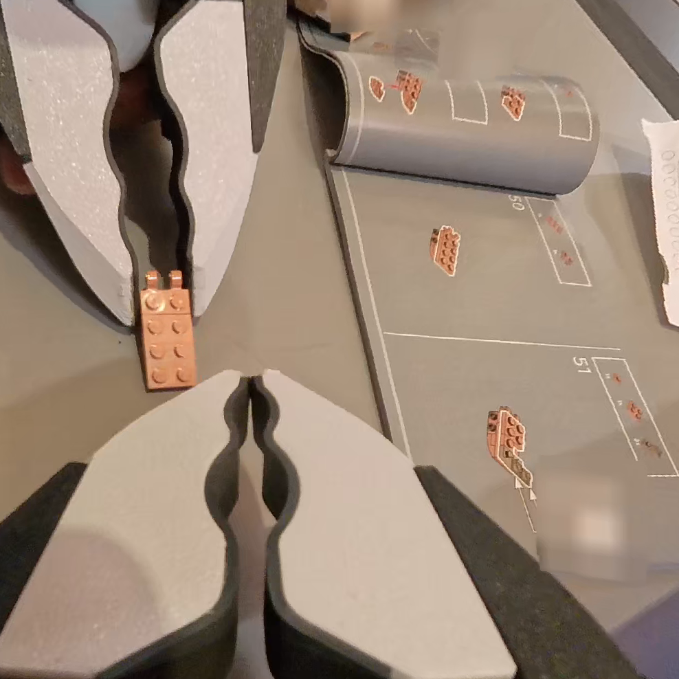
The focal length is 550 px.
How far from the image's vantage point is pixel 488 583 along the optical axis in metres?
0.07

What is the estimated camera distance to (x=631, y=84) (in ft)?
1.47

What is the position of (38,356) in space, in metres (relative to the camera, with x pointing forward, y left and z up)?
(0.167, 0.099, -0.007)

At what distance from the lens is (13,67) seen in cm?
14.9

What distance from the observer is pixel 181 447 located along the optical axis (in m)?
0.09

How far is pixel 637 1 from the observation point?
0.55 meters

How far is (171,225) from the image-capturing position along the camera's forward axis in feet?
0.73

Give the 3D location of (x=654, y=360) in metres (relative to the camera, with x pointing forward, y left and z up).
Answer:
(0.278, -0.137, -0.015)

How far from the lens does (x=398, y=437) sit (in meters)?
0.20

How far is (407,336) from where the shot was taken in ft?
0.75

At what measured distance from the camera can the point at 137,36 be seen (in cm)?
18.4
